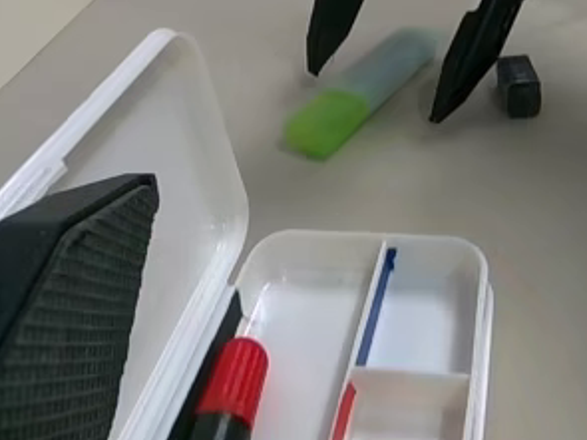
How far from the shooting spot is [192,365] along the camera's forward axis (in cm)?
23.6

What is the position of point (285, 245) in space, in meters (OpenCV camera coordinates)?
(-0.002, 0.009, 0.277)

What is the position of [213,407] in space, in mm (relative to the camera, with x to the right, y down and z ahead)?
(-21, 51, 225)

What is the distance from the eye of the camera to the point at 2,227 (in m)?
0.079

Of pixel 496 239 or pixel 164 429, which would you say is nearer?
pixel 164 429

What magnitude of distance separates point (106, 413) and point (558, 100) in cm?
29.8

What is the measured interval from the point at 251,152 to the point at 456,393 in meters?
0.164

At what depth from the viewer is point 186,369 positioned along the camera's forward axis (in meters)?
0.234

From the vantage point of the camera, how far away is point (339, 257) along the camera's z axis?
0.274 m

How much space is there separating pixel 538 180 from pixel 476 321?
0.303ft

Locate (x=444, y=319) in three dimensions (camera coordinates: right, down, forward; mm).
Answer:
(48, 32, 250)

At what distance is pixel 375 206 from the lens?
304 mm

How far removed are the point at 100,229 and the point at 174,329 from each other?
16.1 cm

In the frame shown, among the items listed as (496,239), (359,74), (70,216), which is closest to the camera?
(70,216)

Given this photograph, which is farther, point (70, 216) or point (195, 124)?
point (195, 124)

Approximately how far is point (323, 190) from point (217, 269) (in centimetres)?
7.2

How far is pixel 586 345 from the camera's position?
0.235 metres

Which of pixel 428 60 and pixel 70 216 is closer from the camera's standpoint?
pixel 70 216

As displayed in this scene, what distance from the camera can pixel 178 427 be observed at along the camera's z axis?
223 mm

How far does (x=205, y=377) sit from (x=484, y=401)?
0.081 m

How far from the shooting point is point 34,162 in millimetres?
175

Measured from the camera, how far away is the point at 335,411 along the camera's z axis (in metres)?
0.227

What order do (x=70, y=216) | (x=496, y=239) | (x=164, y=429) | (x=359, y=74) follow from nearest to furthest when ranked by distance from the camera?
(x=70, y=216) < (x=164, y=429) < (x=496, y=239) < (x=359, y=74)
